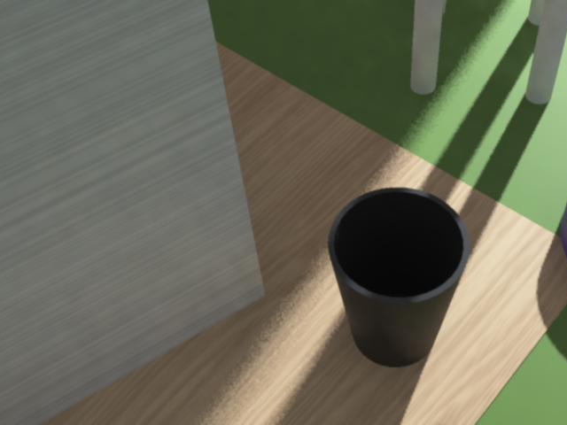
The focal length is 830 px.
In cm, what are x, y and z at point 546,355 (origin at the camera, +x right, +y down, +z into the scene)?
(14.5, 7.9, 45.3)

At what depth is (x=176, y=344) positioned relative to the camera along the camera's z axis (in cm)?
47.4

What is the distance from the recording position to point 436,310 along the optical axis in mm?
399

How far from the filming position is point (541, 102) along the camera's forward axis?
0.564 m

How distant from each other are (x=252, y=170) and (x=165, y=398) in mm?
167

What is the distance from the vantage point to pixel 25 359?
1.337ft

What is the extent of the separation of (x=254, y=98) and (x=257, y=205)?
0.317 ft

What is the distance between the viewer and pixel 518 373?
0.448m

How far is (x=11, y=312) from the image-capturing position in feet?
1.240

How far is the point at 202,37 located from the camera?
328 millimetres

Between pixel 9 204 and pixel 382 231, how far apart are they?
195 mm

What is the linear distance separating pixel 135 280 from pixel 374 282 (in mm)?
137

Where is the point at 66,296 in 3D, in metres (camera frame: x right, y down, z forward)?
(-0.102, 0.039, 0.391)

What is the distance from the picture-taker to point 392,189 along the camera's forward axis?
420 mm

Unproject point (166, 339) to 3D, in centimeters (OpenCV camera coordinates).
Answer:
(-6.6, 7.1, 46.4)

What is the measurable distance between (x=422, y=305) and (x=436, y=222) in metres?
0.055

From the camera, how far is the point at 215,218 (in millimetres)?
413

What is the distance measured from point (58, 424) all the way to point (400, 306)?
0.202 metres
